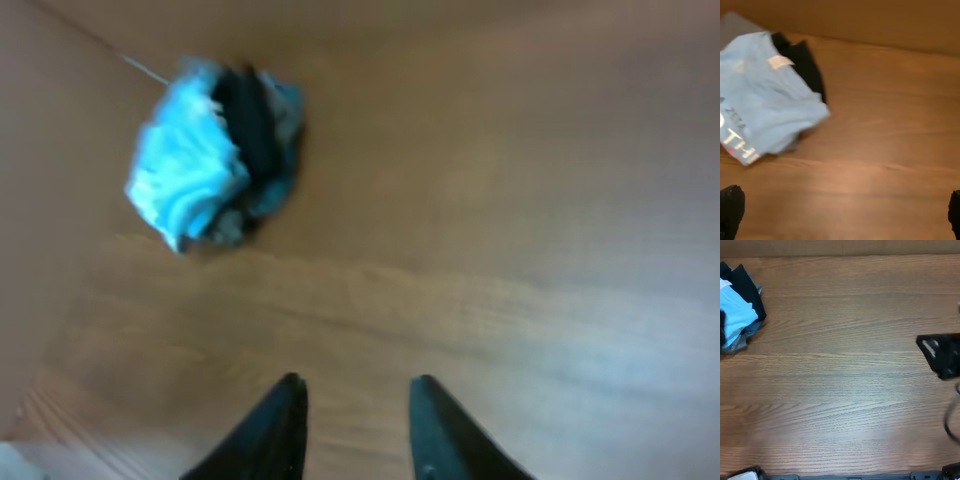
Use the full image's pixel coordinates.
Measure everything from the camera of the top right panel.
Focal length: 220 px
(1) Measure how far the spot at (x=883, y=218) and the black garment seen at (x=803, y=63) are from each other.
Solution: Approximately 392 millimeters
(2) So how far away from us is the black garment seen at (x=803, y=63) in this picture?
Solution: Approximately 479 millimeters
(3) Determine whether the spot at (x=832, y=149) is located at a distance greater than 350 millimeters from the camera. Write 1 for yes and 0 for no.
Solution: 1
